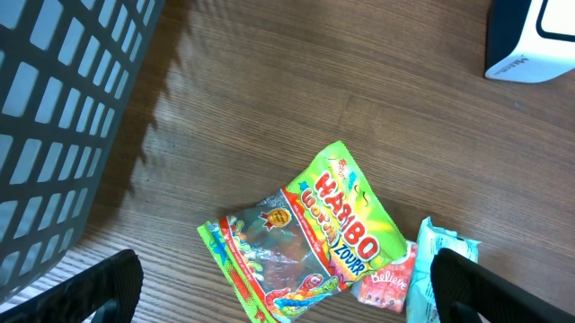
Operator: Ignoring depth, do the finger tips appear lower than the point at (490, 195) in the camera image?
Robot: yes
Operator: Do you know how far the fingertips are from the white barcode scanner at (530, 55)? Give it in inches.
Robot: roughly 14.5 inches
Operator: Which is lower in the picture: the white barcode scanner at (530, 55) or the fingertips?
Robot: the fingertips
